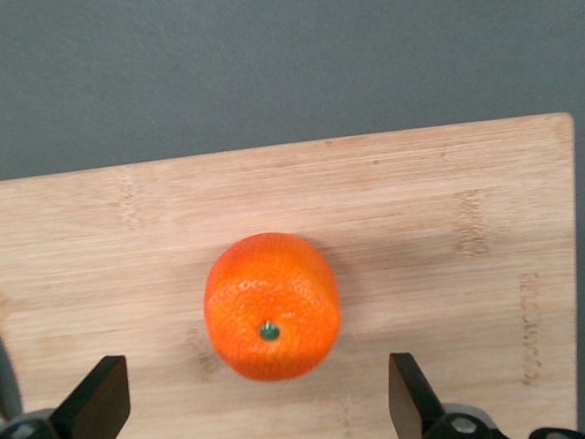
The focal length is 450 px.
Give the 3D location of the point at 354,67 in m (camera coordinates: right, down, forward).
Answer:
(0.034, -0.082, 0.241)

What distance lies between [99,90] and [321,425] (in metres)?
0.230

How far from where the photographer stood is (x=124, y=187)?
0.785 feet

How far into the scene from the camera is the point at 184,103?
0.802 feet

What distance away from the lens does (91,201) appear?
0.241 m

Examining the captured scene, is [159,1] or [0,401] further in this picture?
[0,401]

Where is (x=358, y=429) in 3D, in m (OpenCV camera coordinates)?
(0.039, 0.124, 0.265)

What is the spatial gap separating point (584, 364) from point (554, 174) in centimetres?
12.3

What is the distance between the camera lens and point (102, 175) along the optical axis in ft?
0.782

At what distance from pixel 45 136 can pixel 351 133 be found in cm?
17.1

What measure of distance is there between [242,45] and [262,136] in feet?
0.163

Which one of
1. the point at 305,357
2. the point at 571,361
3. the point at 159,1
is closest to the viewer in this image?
the point at 305,357

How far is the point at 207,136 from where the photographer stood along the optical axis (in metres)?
0.248

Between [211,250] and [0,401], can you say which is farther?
[0,401]

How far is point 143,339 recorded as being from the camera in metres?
0.255

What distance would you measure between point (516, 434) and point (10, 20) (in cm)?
37.0

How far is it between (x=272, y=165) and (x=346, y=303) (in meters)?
0.087

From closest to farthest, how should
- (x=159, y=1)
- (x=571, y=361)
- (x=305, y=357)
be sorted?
(x=305, y=357) → (x=159, y=1) → (x=571, y=361)

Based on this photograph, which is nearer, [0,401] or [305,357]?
[305,357]

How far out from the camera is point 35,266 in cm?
24.8

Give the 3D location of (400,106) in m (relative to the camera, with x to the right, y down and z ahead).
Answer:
(0.059, -0.062, 0.245)

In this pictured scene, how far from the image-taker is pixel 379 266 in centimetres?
24.6

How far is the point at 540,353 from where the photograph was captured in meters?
0.255
